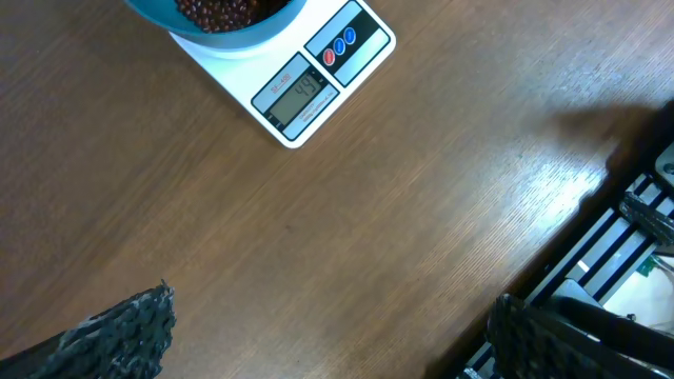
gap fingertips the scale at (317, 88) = 26.8 centimetres
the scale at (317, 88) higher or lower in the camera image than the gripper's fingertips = higher
